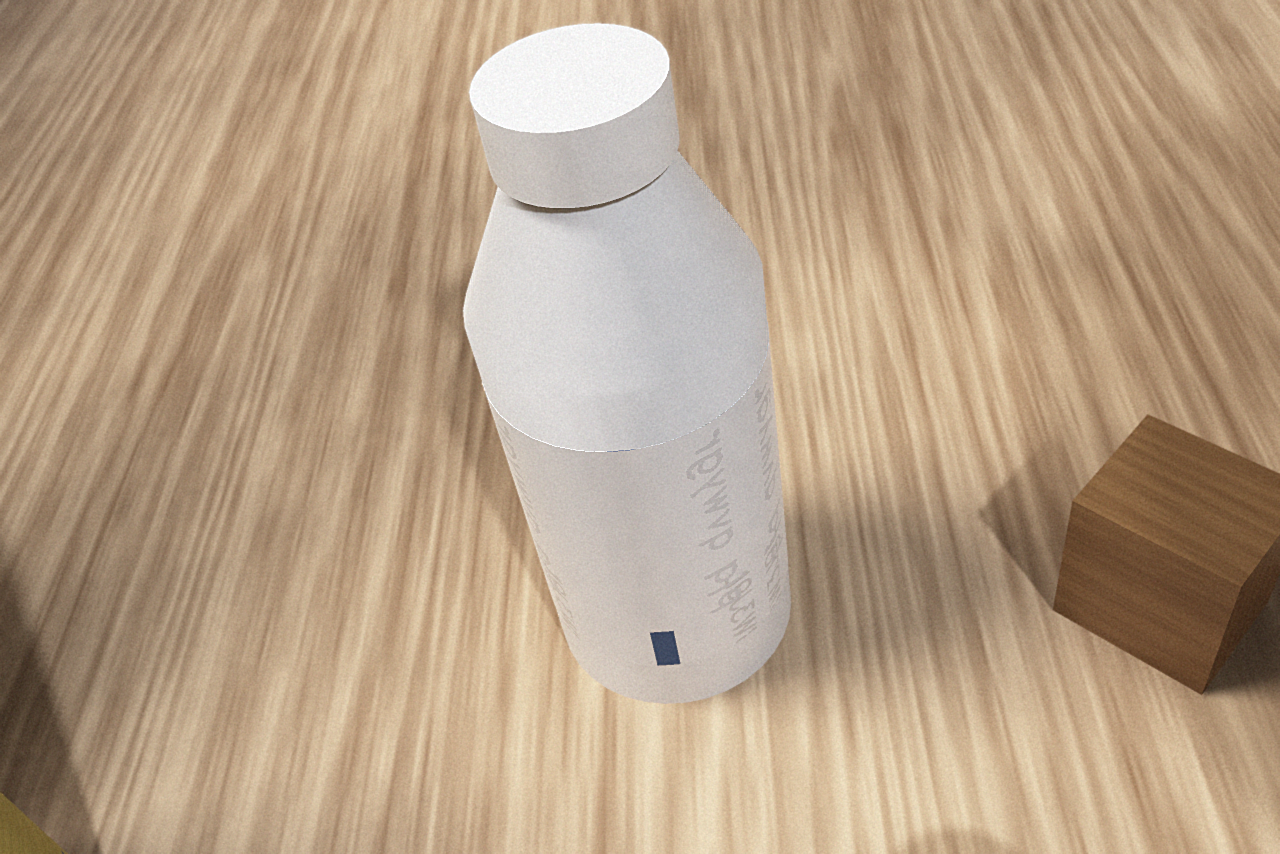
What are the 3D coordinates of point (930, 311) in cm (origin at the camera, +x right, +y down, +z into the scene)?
(7.9, -3.1, 33.1)

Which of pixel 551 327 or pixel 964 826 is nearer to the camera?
pixel 551 327

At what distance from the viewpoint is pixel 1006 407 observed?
303 millimetres

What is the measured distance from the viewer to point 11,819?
21.2cm

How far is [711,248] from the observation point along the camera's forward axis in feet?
0.634

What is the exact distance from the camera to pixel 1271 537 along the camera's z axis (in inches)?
8.78

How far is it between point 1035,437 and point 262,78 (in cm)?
33.2

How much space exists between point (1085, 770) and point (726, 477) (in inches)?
3.70

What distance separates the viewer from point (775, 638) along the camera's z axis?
0.262 meters

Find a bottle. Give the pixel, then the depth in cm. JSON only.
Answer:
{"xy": [628, 368], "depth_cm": 19.0}

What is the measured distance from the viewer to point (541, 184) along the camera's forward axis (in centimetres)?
17.8

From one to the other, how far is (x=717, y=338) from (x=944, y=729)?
10.4cm

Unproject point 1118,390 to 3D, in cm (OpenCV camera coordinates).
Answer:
(11.9, -0.9, 30.2)

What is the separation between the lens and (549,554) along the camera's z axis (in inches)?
9.30

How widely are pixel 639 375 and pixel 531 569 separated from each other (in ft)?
0.359

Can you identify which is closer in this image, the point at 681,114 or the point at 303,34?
the point at 681,114

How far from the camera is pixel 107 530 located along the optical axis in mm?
317

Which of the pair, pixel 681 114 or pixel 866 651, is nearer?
pixel 866 651
